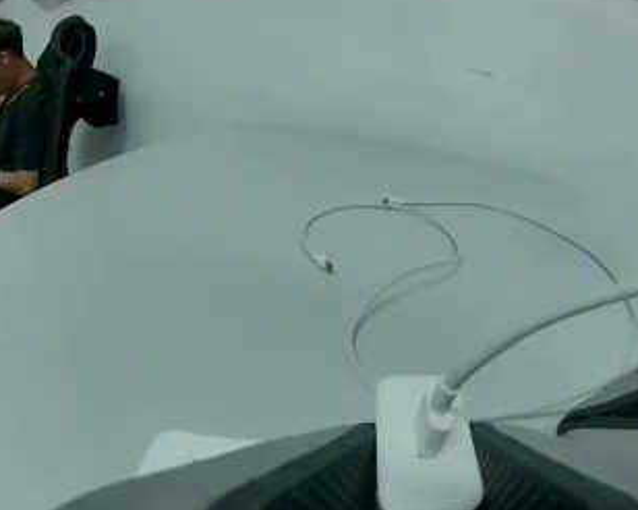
<question>Give a pixel on the white charger, and its distance along the optical axis in m.</question>
<answer>(421,479), 0.090m</answer>
